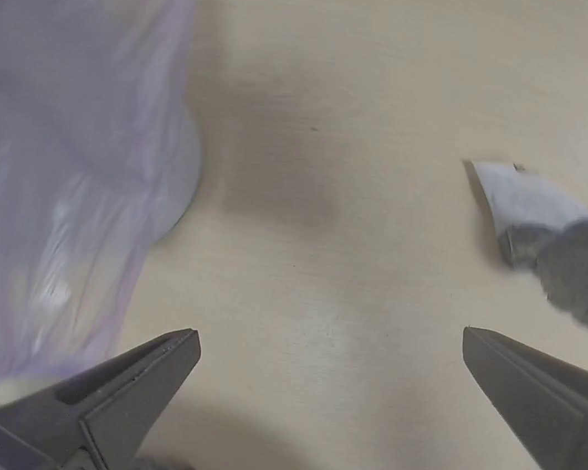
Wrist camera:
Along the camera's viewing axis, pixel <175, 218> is 26.6 cm out.
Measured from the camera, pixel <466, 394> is 24.7 cm away.
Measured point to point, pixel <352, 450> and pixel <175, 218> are 28.7 cm apart.
